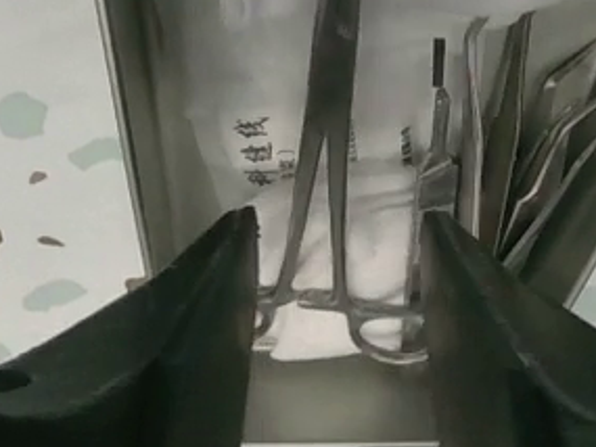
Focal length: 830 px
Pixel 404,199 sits 17.5 cm from the camera.
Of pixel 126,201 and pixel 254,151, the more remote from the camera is pixel 126,201.
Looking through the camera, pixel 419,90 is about 15.5 cm away.
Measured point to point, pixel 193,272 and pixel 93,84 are 6.3 cm apart.
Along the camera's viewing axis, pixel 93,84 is 16.2 cm out.
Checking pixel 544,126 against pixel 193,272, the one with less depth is pixel 193,272.
